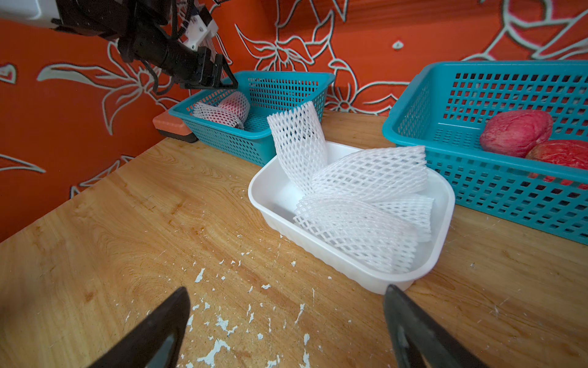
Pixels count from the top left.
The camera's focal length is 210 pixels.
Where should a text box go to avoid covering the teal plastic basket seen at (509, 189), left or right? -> Left
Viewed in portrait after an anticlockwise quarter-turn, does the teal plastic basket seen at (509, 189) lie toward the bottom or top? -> Top
